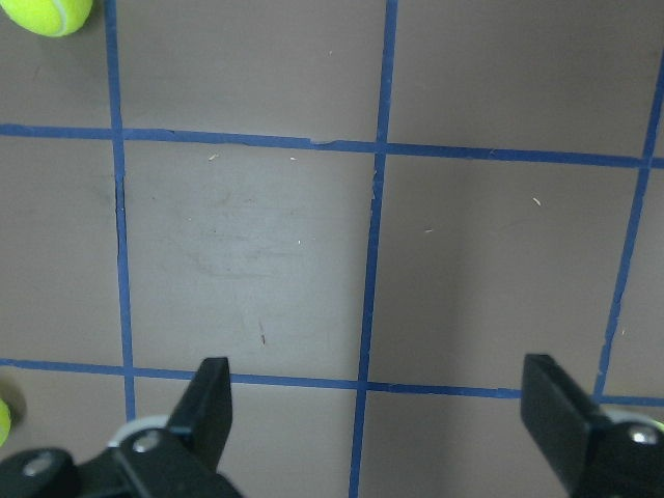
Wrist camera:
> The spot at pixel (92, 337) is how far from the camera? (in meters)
0.488 meters.
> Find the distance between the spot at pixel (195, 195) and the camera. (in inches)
About 17.8 inches from the camera.
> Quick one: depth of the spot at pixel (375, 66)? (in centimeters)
Somewhere near 42.2 centimeters.
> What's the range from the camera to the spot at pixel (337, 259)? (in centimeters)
Approximately 46.5 centimeters.
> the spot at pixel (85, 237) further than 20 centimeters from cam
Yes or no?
Yes
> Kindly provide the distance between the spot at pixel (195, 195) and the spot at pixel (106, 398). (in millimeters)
Approximately 239 millimeters.
